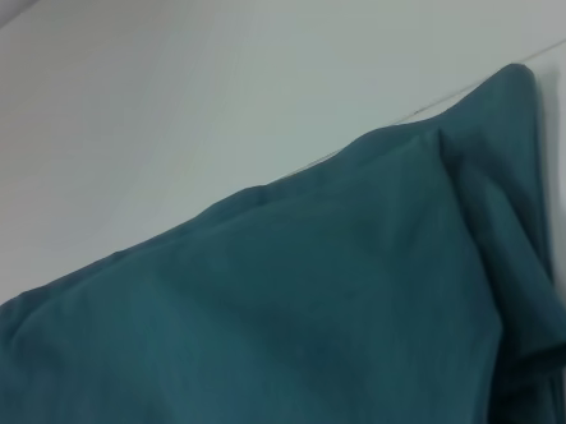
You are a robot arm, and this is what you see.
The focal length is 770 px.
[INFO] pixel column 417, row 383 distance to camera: 277 mm
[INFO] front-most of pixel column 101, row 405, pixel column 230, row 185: pixel column 101, row 405
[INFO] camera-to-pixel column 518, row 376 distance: 269 mm
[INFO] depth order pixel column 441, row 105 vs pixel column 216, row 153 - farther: pixel column 216, row 153
